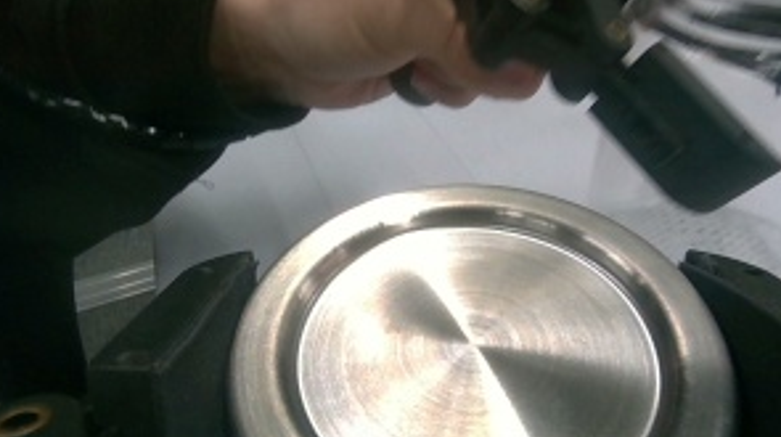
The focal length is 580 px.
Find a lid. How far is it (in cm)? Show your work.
Location: (480, 374)
Opposite edges: (231, 378), (729, 378)
Size in pixels = 729 - 231 = 498 px
Physical size: about 6.4 cm
Distance from the camera = focal length * physical size / size in pixels = 580 * 6.4 / 498 = 7.5 cm
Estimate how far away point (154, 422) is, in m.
0.063
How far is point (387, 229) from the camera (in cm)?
8.8
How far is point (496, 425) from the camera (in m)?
0.071
